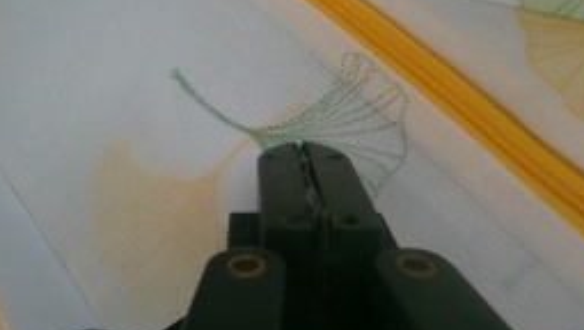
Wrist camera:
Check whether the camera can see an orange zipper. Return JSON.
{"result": true}

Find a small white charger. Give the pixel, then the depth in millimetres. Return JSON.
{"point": null, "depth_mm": null}

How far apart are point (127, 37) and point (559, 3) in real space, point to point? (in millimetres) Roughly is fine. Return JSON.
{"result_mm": 112}

